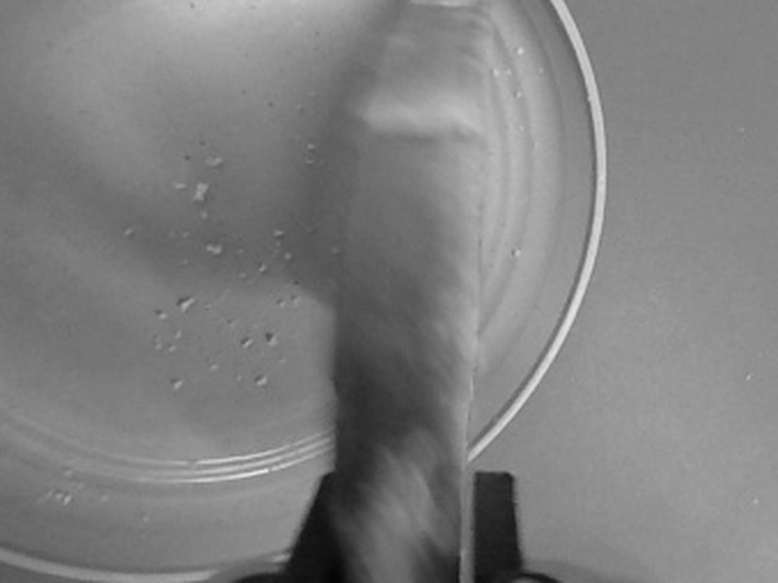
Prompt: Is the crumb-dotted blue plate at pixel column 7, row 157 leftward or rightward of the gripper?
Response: Left

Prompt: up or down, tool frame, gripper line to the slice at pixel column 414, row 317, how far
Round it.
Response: Up: 2 inches

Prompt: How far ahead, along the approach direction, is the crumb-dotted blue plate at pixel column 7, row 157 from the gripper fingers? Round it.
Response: 2 inches

